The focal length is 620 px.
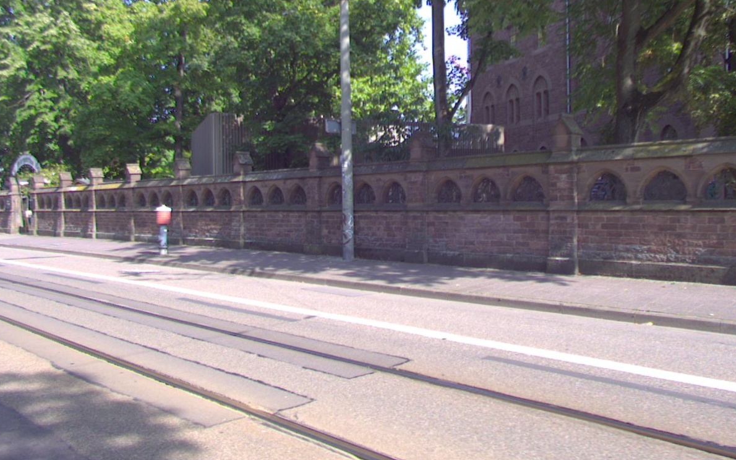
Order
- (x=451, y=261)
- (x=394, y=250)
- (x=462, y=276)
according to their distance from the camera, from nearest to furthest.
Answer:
(x=462, y=276)
(x=451, y=261)
(x=394, y=250)

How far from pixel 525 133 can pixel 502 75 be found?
4.51 metres

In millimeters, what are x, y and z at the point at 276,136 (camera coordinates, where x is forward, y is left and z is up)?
(23001, 3401, 3415)

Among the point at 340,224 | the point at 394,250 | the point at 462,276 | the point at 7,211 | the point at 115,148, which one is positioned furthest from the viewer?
the point at 115,148

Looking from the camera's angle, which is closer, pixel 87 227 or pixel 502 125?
pixel 87 227

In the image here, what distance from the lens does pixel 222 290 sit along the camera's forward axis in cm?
1080

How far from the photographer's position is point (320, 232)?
52.3 feet

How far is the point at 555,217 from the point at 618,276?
1.51 meters

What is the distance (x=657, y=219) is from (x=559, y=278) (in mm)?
1859

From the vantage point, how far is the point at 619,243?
10478 millimetres

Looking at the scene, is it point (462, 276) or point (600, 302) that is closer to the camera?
point (600, 302)

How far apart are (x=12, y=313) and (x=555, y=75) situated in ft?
100

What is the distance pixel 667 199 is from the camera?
10.0m

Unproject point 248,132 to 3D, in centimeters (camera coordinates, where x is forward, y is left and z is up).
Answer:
(2257, 434, 349)

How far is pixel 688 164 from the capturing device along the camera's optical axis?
9.65m

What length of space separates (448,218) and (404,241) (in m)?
1.34

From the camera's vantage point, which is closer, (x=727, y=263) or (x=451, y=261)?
(x=727, y=263)

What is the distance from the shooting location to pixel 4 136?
134 ft

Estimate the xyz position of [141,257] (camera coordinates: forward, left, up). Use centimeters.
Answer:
(1817, 654, -75)

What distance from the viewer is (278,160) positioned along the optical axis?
71.8 feet

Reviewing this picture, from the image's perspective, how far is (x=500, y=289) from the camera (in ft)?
32.4

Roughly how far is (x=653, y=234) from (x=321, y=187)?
837cm

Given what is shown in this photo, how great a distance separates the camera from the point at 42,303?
31.8ft
